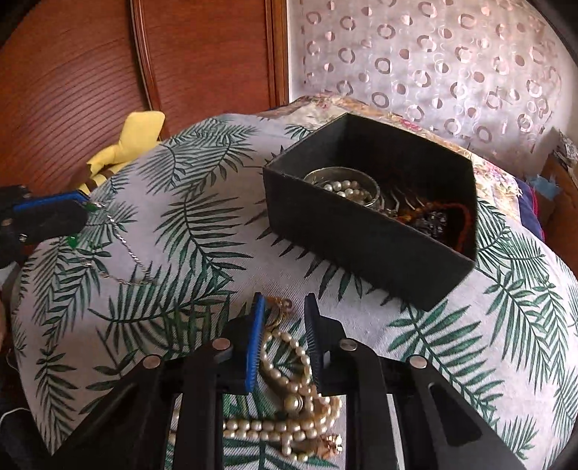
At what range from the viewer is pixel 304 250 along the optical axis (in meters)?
0.161

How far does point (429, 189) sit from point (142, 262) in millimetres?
255

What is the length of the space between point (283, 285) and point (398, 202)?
0.116 metres

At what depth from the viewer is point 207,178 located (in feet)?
0.740

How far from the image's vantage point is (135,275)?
0.148 meters

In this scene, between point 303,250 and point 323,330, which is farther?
point 303,250

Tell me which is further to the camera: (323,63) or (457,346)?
(323,63)

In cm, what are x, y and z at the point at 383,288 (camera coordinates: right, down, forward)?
(6.0, 3.4, 13.5)

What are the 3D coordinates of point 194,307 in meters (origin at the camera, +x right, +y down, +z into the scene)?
(-0.060, 0.046, 0.133)

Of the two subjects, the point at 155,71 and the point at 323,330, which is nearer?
the point at 323,330

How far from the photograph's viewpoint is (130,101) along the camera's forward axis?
22.28 inches

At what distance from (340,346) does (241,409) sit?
0.070m

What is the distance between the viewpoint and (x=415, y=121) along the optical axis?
1554mm

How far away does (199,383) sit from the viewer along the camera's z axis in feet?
0.176

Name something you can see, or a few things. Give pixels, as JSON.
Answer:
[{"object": "pearl necklace", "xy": [286, 380]}, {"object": "thin silver chain", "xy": [126, 250]}]

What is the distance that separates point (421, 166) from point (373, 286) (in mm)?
121

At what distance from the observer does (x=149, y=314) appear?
0.128 metres

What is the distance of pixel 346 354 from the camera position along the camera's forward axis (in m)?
0.070
